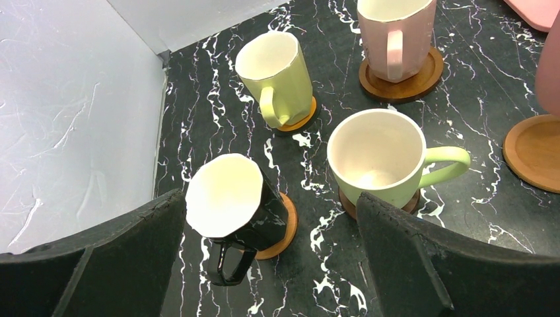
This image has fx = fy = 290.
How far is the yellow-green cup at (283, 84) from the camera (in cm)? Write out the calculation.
Actual span ≈ 12.4 cm
Edges: (256, 38), (303, 118)
Span in pixels = √((303 − 256)² + (118 − 38)²) = 93 px
Depth = focal length × actual span ÷ span in pixels = 290 × 12.4 ÷ 93 = 38.7 cm
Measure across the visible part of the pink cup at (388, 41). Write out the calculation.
Actual span ≈ 7.7 cm
Edges: (362, 41), (430, 41)
Span in pixels = 430 − 362 = 68 px
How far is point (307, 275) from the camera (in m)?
0.319
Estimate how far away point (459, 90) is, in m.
0.359
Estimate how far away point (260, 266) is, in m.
0.343
